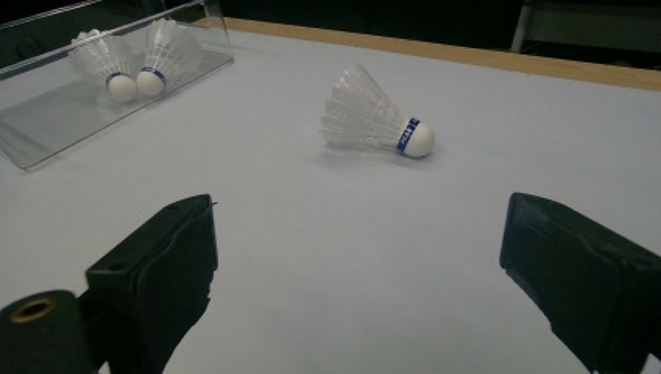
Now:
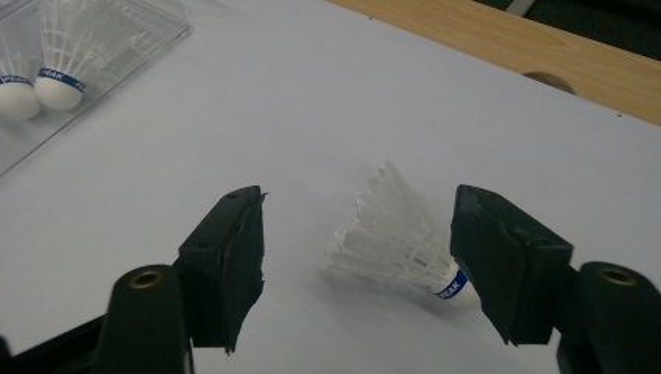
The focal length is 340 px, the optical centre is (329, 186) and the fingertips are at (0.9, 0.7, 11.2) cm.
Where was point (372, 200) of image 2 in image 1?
[344, 85]
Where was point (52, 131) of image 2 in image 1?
[139, 107]
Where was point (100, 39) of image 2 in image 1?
[179, 56]
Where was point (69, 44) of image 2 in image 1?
[162, 54]
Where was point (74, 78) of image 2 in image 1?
[161, 74]
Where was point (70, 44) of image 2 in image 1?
[163, 54]
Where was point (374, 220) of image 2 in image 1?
[345, 95]
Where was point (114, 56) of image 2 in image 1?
[183, 70]
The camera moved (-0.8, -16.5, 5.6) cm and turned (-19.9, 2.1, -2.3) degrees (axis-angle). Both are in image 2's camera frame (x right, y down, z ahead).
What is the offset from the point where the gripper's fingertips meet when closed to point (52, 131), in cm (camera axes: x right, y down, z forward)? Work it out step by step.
Same point in image 1: (139, 107)
Lens distortion: small
With the camera's turn undone = (139, 107) rotated by (19.9, -2.1, 2.3) degrees = (95, -49)
Disparity in y = -49 - 131 = -180 px
Pixels from centre = -49 - 186 = -235 px
Depth = (focal length * move down - pixels from centre * move ahead) / disparity = (340 * (-16.5) - (-235) * 5.6) / (-180) = (-5610 - (-1316)) / (-180) = -4294 / (-180) = 23.9 cm
Right of the camera ≈ -19.8 cm
Down from the camera ≈ -3.9 cm
Offset = (right, down, depth) - fingertips = (-19.8, -3.9, 23.9) - (0.9, 0.7, 11.2) = (-20.7, -4.6, 12.7) cm
Between the fingers? no
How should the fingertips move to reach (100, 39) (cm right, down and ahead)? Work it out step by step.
Same point in image 1: (179, 56)
Lens distortion: small
With the camera's turn undone = (179, 56) rotated by (19.9, -2.1, 2.3) degrees = (135, -121)
Disparity in y = -121 - 39 = -160 px
Pixels from centre = -121 - 186 = -307 px
Depth = (focal length * move down - pixels from centre * move ahead) / disparity = (340 * (-16.5) - (-307) * 5.6) / (-160) = (-5610 - (-1719.2)) / (-160) = -3890.8 / (-160) = 24.3 cm
Right of the camera ≈ -16.6 cm
Down from the camera ≈ -10.6 cm
Offset = (right, down, depth) - fingertips = (-16.6, -10.6, 24.3) - (0.9, 0.7, 11.2) = (-17.5, -11.3, 13.1) cm
Between the fingers? no
